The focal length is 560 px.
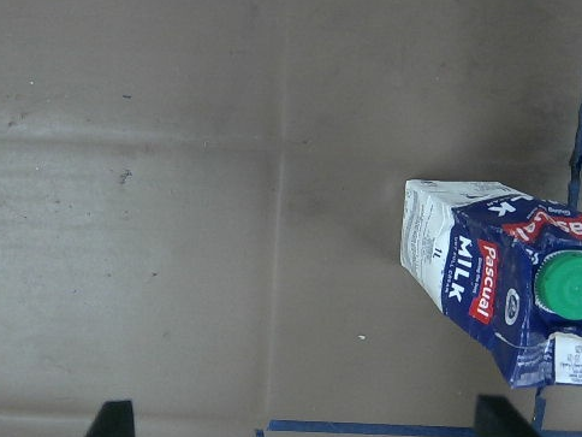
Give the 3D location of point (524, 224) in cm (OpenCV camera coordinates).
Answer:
(11.7, 0.3, 28.7)

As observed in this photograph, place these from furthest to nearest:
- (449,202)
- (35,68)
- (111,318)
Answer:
1. (111,318)
2. (35,68)
3. (449,202)

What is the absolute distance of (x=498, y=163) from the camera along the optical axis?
1.446ft

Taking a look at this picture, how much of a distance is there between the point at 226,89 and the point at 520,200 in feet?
0.72

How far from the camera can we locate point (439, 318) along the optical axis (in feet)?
1.52

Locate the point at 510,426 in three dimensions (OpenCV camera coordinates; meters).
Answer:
(0.050, 0.047, 0.130)

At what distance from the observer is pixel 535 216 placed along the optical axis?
29.0cm

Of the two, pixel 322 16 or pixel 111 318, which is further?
pixel 111 318

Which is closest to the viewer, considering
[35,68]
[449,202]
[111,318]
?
[449,202]

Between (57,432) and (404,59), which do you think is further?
(57,432)

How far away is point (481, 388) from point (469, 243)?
21.3cm

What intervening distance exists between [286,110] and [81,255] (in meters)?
0.20

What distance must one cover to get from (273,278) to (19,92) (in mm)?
242

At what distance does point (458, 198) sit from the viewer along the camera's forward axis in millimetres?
362

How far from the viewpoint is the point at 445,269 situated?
0.34m

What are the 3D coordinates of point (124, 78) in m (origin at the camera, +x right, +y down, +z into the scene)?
(-0.125, -0.105, 0.412)

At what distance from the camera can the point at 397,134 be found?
43.2cm

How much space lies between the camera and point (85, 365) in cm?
45.4

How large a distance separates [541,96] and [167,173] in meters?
0.29

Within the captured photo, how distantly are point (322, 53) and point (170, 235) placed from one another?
0.18 metres

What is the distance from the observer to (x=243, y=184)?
0.43 meters

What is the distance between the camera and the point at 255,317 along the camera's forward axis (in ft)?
1.49

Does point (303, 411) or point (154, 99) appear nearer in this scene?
point (154, 99)
